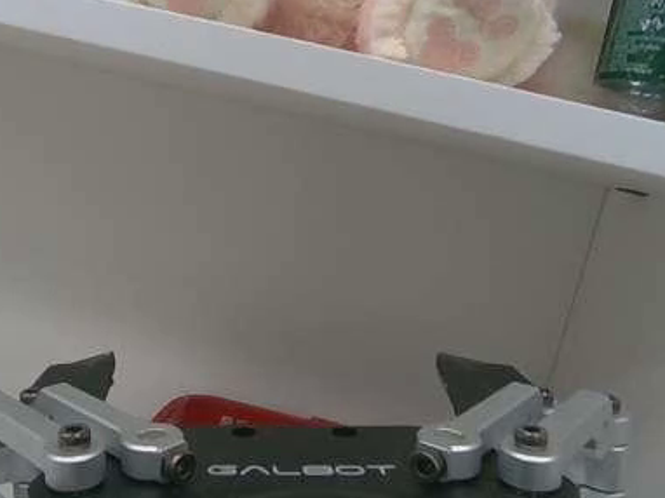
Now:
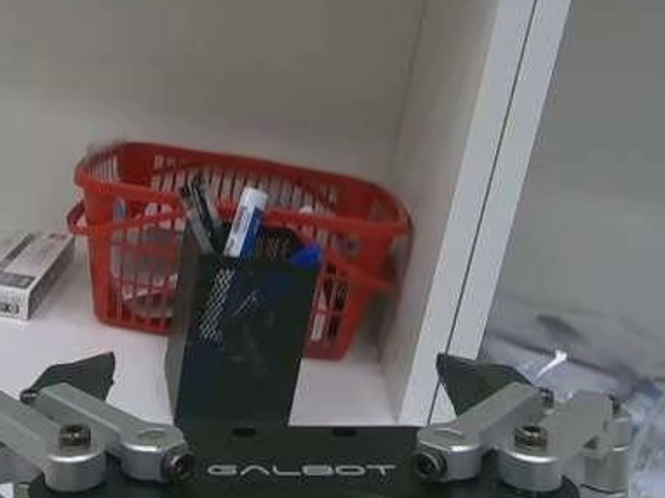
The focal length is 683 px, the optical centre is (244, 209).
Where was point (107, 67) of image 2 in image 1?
[172, 293]
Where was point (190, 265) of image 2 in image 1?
out of view
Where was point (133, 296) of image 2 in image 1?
out of view
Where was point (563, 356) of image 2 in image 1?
out of view
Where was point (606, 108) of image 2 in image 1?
out of view
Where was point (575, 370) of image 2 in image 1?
out of view
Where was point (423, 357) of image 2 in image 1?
out of view
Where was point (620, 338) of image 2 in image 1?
out of view
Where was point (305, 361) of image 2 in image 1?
out of view
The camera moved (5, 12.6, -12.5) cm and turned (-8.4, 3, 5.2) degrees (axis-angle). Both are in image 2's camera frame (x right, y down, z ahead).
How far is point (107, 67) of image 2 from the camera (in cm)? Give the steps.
Same point in image 1: (172, 293)
Lens distortion: small
Without the rotation = (172, 293) rotated by (8.4, -3, -5.2) degrees = (140, 201)
Disparity in y = 201 − 67 = 134 px
Pixels from centre = 201 − 209 = -8 px
Depth = (focal length × move down − pixels from centre × move ahead) / disparity = (683 × 12.6 − (-8) × (-12.5)) / 134 = (8605.8 − 100) / 134 = 8505.8 / 134 = 63.5 cm
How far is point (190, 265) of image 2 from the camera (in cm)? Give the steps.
Same point in image 1: out of view, so can't triangulate
Depth by eye ≈ 40.3 cm
